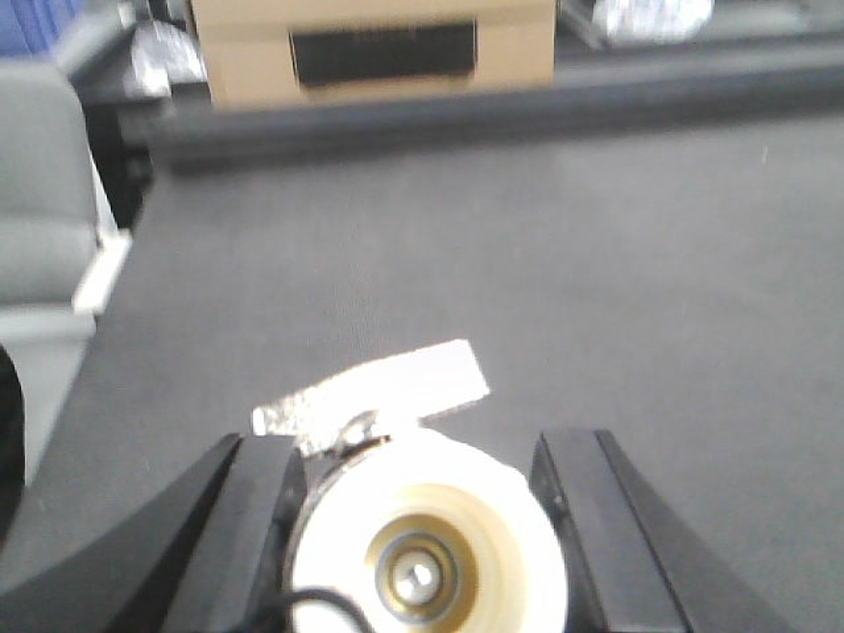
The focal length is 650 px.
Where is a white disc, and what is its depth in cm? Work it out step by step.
Location: (423, 500)
Edges: (300, 530), (553, 530)
Span in pixels = 553 - 300 = 253 px
True span ≈ 3.6 cm
Distance = focal length × true span / span in pixels = 650 × 3.6 / 253 = 9.2 cm
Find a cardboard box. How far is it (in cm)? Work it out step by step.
Location: (273, 53)
Edges: (205, 54), (553, 54)
Span in pixels = 553 - 205 = 348 px
True span ≈ 45.9 cm
Distance = focal length × true span / span in pixels = 650 × 45.9 / 348 = 85.7 cm
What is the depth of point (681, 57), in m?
1.113
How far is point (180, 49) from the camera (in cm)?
131.4
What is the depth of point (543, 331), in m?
0.595
